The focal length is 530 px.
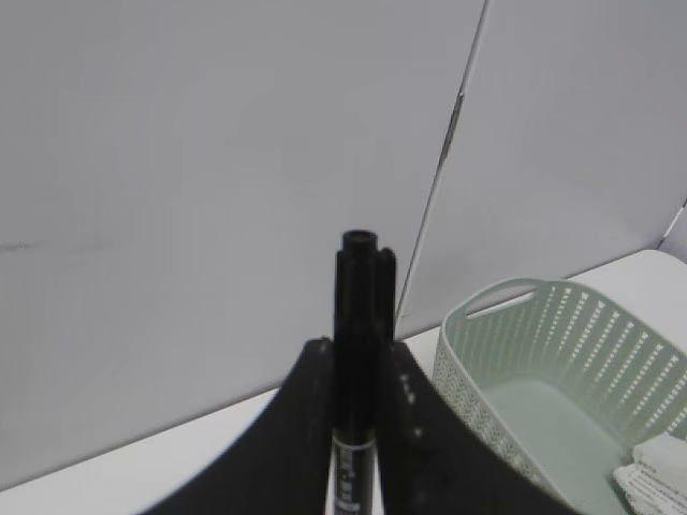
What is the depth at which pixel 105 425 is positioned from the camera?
0.318m

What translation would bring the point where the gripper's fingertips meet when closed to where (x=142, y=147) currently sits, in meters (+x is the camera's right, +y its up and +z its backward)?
(-0.092, 0.076, -0.115)

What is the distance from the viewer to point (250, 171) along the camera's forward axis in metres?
0.273

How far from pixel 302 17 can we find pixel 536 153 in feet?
0.779

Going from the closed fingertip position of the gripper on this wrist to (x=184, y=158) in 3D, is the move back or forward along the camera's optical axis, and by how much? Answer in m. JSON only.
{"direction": "forward", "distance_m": 0.129}

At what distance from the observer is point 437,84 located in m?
0.308

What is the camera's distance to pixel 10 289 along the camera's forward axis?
239 mm

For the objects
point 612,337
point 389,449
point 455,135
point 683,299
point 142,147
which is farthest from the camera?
point 683,299

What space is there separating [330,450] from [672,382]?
35.2 centimetres

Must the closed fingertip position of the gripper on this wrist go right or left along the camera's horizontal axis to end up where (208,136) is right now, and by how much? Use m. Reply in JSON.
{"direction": "left", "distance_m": 0.066}

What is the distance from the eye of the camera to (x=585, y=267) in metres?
0.584

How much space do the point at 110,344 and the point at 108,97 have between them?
0.139m

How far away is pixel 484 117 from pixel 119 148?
0.747 feet

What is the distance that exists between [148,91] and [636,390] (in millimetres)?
375

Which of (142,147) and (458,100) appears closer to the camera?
(142,147)

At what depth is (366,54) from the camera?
27.0 centimetres

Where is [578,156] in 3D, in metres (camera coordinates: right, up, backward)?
(0.194, 0.069, -0.441)

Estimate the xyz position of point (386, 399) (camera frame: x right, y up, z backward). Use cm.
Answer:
(0.8, -2.9, -9.6)

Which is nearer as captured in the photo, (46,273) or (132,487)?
(46,273)

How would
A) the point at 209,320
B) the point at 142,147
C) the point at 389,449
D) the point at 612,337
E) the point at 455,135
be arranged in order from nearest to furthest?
the point at 389,449
the point at 142,147
the point at 209,320
the point at 455,135
the point at 612,337

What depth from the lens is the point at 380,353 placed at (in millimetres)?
108

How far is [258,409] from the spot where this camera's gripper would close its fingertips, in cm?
27.0

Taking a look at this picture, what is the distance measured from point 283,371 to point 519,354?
0.603 ft

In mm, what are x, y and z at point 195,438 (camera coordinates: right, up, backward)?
(-96, -129, -344)

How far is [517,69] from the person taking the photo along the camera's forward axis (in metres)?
0.337

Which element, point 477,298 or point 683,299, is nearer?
point 477,298

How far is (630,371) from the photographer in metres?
0.385
